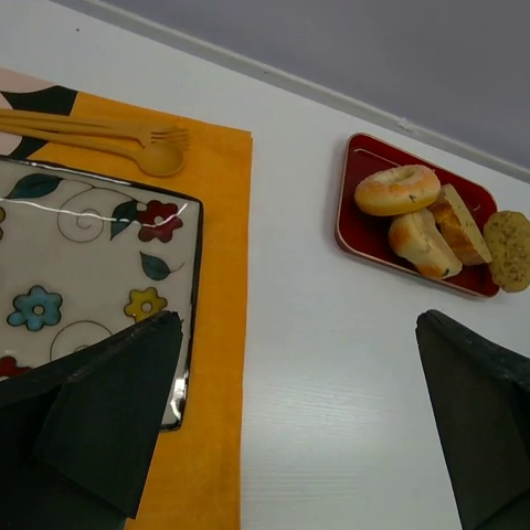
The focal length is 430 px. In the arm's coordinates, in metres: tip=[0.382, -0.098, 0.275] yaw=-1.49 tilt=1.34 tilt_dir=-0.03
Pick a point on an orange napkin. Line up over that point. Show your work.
Orange napkin: at (191, 491)
Spot straight below the gripper: (184, 403)
Gap right in the image: about 0.015 m
Gap up in the image: about -0.065 m
Image right, in the arm's axes = (cos(yaw), sin(yaw)) = (cos(-1.49), sin(-1.49)) = (0.081, -0.997)
Image up, in the arm's axes = (-sin(yaw), cos(yaw)) = (0.997, 0.081)
Move = gap right * image right + gap up * image up = 0.015 * (0.081, -0.997) + (-0.065) * (0.997, 0.081) = (-0.064, -0.020) m
Target = tip + move = (0.382, -0.098) + (-0.064, -0.020) = (0.318, -0.118) m
Length of the move = sqrt((-0.064)^2 + (-0.020)^2) = 0.067 m
Lined up to begin with (within 0.02 m)? 0.067 >= 0.02, so no
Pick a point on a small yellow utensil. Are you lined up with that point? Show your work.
Small yellow utensil: at (161, 159)
Spot straight below the gripper: (184, 403)
Gap right in the image: about -0.048 m
Gap up in the image: about 0.225 m
Image right, in the arm's axes = (cos(yaw), sin(yaw)) = (cos(-1.49), sin(-1.49)) = (0.081, -0.997)
Image up, in the arm's axes = (-sin(yaw), cos(yaw)) = (0.997, 0.081)
Move = gap right * image right + gap up * image up = -0.048 * (0.081, -0.997) + 0.225 * (0.997, 0.081) = (0.220, 0.066) m
Target = tip + move = (0.382, -0.098) + (0.220, 0.066) = (0.602, -0.032) m
Length of the move = sqrt(0.220^2 + 0.066^2) = 0.230 m
Lined up (within 0.02 m)? 0.230 >= 0.02, so no
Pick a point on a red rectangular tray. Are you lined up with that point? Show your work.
Red rectangular tray: at (360, 232)
Spot straight below the gripper: (184, 403)
Gap right in the image: about 0.172 m
Gap up in the image: about 0.195 m
Image right, in the arm's axes = (cos(yaw), sin(yaw)) = (cos(-1.49), sin(-1.49)) = (0.081, -0.997)
Image up, in the arm's axes = (-sin(yaw), cos(yaw)) = (0.997, 0.081)
Move = gap right * image right + gap up * image up = 0.172 * (0.081, -0.997) + 0.195 * (0.997, 0.081) = (0.208, -0.156) m
Target = tip + move = (0.382, -0.098) + (0.208, -0.156) = (0.590, -0.254) m
Length of the move = sqrt(0.208^2 + (-0.156)^2) = 0.260 m
Lined up (within 0.02 m)? 0.260 >= 0.02, so no
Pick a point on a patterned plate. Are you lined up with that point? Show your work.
Patterned plate: at (73, 254)
Spot straight below the gripper: (184, 403)
Gap right in the image: about -0.103 m
Gap up in the image: about 0.114 m
Image right, in the arm's axes = (cos(yaw), sin(yaw)) = (cos(-1.49), sin(-1.49)) = (0.081, -0.997)
Image up, in the arm's axes = (-sin(yaw), cos(yaw)) = (0.997, 0.081)
Move = gap right * image right + gap up * image up = -0.103 * (0.081, -0.997) + 0.114 * (0.997, 0.081) = (0.105, 0.112) m
Target = tip + move = (0.382, -0.098) + (0.105, 0.112) = (0.487, 0.014) m
Length of the move = sqrt(0.105^2 + 0.112^2) = 0.154 m
Lined up (within 0.02 m)? 0.154 >= 0.02, so no
